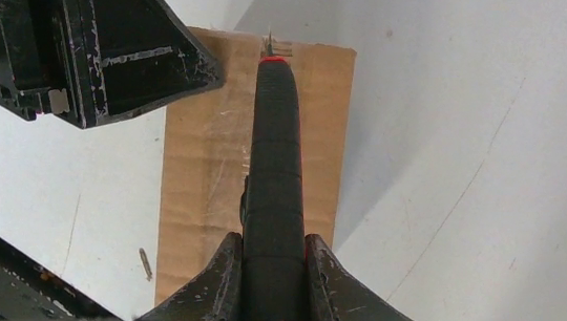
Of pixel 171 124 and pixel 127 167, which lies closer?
pixel 171 124

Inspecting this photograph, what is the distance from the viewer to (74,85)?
0.167 metres

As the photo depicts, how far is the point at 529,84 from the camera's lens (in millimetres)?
355

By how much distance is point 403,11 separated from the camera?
0.353 meters

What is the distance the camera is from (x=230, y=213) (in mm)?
245

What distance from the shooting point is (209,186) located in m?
0.245

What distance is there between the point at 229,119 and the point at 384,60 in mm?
168

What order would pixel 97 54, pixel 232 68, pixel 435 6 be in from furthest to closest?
pixel 435 6 > pixel 232 68 > pixel 97 54

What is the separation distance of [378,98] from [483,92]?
3.21 inches

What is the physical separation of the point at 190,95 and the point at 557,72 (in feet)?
0.955

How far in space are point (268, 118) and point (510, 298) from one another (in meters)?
0.327

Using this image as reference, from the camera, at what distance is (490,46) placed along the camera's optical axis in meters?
0.354

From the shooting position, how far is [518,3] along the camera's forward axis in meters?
0.351

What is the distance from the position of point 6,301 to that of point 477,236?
40.5 centimetres

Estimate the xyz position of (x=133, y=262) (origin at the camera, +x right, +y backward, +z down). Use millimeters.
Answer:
(-127, -377, 87)

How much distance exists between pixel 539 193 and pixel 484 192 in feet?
0.143

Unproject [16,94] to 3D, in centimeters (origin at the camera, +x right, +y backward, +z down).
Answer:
(-9.9, -16.6, -2.4)

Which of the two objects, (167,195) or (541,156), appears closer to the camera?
(167,195)

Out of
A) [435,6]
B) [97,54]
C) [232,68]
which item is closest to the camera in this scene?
[97,54]

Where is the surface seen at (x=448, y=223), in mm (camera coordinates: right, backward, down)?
(134, -366, 52)

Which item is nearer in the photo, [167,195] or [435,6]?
[167,195]

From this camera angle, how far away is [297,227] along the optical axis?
0.401 feet

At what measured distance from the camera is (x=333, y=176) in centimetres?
24.7
